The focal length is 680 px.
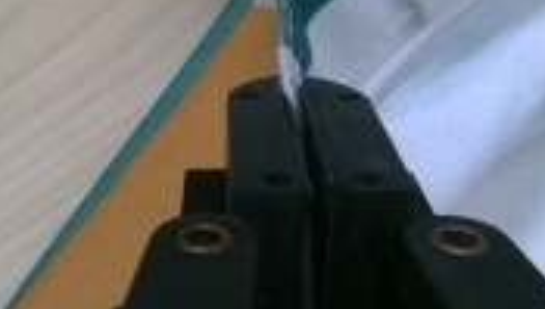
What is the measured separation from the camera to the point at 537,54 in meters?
0.13

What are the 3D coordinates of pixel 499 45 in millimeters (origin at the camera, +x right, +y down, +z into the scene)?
(43, -21, 129)

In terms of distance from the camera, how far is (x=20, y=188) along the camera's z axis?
184 mm

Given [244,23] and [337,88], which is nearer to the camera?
[337,88]

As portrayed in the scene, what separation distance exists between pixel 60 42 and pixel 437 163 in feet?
0.41

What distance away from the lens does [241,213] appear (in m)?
0.08

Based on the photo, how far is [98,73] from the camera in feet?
0.65

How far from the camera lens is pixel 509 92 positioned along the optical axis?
0.13m

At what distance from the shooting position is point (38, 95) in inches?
7.66

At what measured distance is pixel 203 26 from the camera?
20.1 cm

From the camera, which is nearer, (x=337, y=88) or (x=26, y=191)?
(x=337, y=88)

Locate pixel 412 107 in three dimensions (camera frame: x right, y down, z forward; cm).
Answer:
(2.7, -0.9, 13.4)

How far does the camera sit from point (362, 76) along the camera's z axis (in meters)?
0.13

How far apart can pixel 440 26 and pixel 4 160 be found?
0.13 m

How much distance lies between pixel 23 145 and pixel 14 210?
19 mm

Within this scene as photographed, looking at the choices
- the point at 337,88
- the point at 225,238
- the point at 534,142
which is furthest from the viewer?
the point at 534,142

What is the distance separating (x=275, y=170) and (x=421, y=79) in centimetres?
5.6

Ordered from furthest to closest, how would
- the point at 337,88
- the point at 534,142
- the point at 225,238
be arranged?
the point at 534,142 > the point at 337,88 > the point at 225,238

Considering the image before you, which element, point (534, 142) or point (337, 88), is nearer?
point (337, 88)

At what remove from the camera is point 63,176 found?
0.605 feet

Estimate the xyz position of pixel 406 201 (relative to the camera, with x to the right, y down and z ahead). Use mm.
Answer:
(16, 6, 83)

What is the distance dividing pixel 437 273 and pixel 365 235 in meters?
0.01

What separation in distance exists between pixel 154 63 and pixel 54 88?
3.0cm
